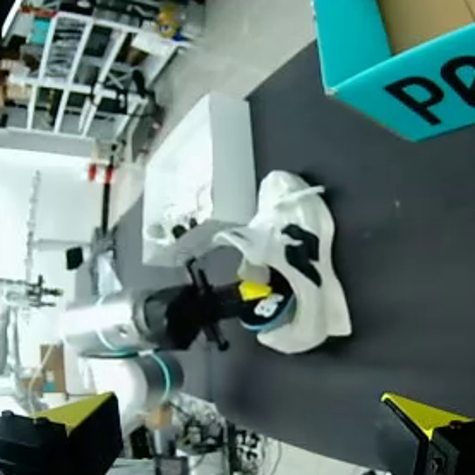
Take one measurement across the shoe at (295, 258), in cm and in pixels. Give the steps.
Actual span ≈ 13.7 cm
Endpoints: (242, 279), (332, 245)
Span in the image = √((332 − 242)² + (279 − 245)²) = 96 px
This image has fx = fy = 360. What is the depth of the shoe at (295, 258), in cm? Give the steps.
Distance from the camera = focal length × actual span ÷ span in the image = 360 × 13.7 ÷ 96 = 51.4 cm
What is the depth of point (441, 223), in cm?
37.9
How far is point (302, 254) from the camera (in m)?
0.49
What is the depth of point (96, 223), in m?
4.87
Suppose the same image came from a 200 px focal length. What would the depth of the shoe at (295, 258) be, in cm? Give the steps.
Distance from the camera = focal length × actual span ÷ span in the image = 200 × 13.7 ÷ 96 = 28.5 cm
